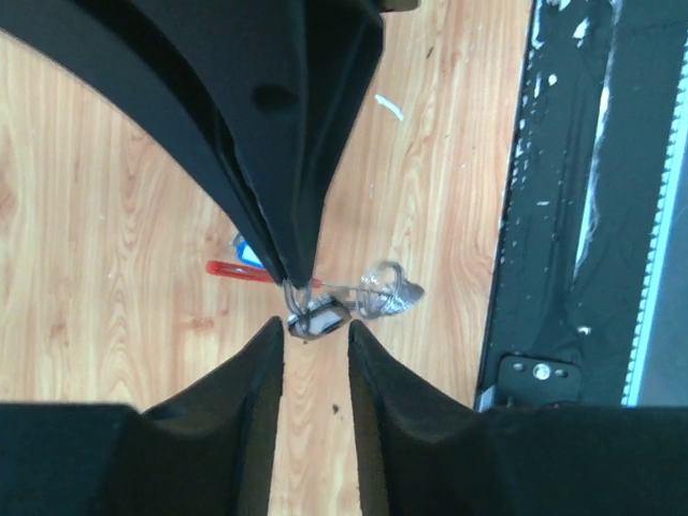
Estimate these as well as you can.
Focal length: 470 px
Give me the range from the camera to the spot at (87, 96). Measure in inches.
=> approximately 18.8 inches
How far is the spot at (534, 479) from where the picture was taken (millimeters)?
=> approximately 31 millimeters
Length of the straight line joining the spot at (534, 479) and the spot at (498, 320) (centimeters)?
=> approximately 42.3 centimeters
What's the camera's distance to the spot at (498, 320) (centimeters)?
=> approximately 43.3 centimeters
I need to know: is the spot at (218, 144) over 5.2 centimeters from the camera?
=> yes
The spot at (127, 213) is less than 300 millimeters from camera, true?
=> no
